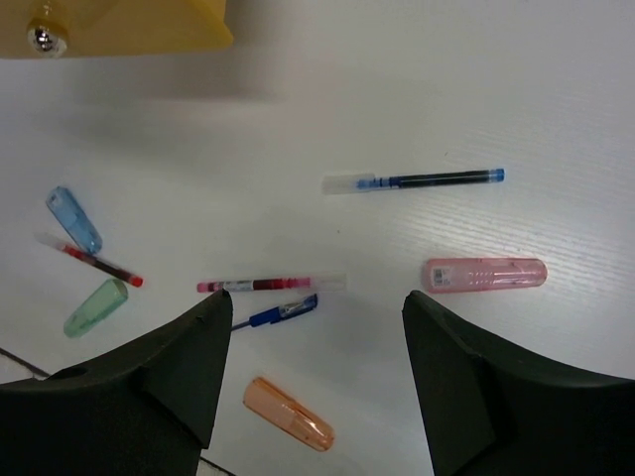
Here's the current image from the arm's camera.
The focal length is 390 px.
The Euclidean distance from the gripper fingertips to the orange capsule seen at (265, 399) is 222 millimetres.
The Euclidean distance from the gripper fingertips to the blue pen seen at (344, 183) is 197 millimetres.
The Euclidean distance from the gripper fingertips to the red pen seen at (45, 238) is 414 millimetres.
